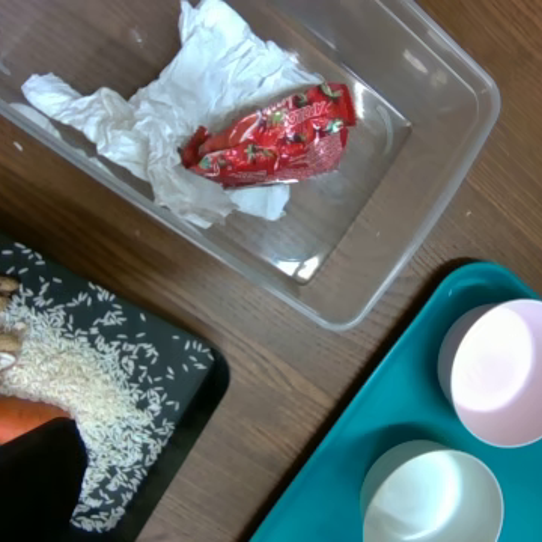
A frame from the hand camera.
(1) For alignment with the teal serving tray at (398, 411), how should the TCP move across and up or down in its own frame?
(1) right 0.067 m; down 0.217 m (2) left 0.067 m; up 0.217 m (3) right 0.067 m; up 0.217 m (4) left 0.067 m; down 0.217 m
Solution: 1
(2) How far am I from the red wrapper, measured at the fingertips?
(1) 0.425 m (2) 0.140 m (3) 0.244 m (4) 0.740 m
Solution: 3
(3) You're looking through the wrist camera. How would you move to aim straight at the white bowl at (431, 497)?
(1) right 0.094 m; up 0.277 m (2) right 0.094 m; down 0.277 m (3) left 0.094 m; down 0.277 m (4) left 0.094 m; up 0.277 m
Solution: 2
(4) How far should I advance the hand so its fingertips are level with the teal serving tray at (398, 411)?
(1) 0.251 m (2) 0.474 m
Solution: 1
